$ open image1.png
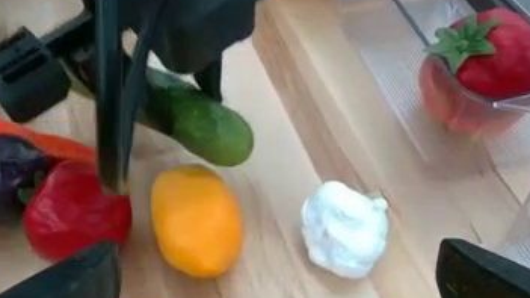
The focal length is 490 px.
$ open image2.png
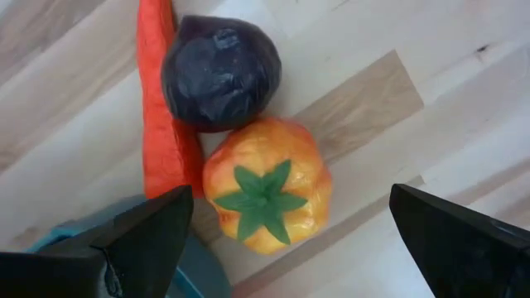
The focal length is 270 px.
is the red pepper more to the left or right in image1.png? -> left
